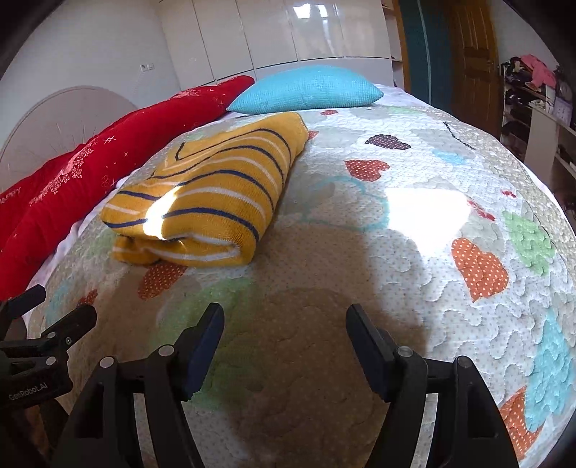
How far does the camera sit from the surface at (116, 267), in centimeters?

It's roughly 21.9 cm from the lens.

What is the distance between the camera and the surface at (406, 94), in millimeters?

The camera is 731 mm from the surface at (406, 94).

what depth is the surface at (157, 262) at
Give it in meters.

The surface at (157, 262) sits about 0.205 m away.

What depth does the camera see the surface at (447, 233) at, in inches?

6.1 in or so.

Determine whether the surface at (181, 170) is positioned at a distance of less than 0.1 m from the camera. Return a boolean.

false

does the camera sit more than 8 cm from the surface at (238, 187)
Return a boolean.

true

